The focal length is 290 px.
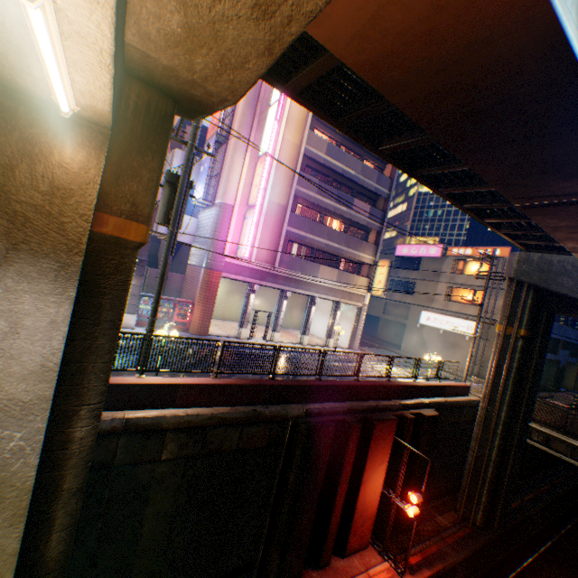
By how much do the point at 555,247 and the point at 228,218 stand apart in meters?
18.5

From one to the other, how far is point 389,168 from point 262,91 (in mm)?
14380

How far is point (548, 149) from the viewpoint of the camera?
493 cm

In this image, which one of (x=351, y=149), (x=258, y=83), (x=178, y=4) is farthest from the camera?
(x=351, y=149)

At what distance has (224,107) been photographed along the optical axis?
4.65m

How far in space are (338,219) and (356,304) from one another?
8.03 meters

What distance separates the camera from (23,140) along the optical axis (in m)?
4.13

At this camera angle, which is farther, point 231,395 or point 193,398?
point 231,395

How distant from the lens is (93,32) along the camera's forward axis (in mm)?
2533

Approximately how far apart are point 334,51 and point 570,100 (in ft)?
10.6

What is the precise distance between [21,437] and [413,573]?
1552cm

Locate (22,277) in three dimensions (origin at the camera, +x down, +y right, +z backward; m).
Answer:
(-0.17, -3.99, -4.32)

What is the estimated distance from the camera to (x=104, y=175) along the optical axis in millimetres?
4949

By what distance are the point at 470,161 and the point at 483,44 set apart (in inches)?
110

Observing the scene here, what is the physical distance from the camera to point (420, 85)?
4184 mm

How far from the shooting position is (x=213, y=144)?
64.7 ft

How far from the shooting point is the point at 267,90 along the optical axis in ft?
64.8

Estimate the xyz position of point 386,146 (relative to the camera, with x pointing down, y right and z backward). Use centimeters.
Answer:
(-438, 299, -890)

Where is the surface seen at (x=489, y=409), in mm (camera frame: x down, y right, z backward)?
(6831, 11386, -16375)

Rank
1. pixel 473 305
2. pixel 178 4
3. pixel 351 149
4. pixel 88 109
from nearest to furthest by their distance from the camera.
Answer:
pixel 178 4
pixel 88 109
pixel 351 149
pixel 473 305

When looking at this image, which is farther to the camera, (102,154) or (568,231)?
(568,231)

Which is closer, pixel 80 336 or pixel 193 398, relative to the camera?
pixel 80 336

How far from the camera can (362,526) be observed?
12.6 m
